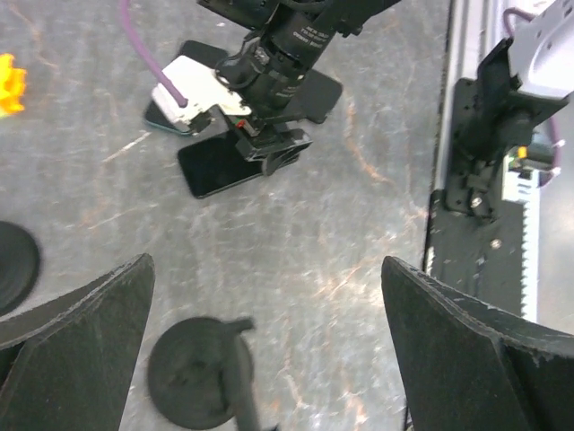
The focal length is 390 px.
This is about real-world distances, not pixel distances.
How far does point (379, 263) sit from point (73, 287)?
354mm

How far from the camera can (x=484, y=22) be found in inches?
23.15

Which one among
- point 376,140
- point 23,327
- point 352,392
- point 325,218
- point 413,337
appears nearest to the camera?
point 23,327

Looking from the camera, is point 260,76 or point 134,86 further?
point 134,86

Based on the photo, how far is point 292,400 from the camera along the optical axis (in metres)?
0.407

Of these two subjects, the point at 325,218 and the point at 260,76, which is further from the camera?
the point at 325,218

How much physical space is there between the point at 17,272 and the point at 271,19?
0.379 meters

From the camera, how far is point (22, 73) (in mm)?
518

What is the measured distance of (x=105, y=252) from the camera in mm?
446

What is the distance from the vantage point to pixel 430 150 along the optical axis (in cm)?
51.3

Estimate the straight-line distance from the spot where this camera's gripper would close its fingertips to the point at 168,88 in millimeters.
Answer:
231

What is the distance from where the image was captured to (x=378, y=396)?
0.414 metres

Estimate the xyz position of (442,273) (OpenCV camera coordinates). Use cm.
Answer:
(18.2, 6.8, 46.0)

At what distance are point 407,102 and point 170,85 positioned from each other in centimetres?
34.3

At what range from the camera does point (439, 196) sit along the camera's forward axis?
491 millimetres

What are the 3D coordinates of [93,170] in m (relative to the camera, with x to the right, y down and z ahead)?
(-0.243, -0.057, 0.479)

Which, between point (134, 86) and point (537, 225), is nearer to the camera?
point (537, 225)

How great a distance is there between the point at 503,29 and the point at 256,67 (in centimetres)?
44.8

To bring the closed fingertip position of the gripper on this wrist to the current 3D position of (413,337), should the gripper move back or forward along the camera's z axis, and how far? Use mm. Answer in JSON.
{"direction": "back", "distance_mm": 34}

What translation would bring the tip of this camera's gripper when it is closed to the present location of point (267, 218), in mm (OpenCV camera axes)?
(-16, -15, 322)

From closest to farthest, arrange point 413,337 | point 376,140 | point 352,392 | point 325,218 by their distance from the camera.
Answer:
point 413,337 → point 352,392 → point 325,218 → point 376,140

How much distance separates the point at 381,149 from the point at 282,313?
24.6 cm

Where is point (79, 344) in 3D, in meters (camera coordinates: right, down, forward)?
(-0.049, 0.030, 0.089)

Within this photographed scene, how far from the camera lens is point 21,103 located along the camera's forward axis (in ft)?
1.654

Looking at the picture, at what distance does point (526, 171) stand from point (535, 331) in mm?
508

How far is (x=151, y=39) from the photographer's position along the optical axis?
0.550m

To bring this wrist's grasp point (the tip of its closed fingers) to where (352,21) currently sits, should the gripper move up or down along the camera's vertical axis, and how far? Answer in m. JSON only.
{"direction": "up", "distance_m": 0.165}
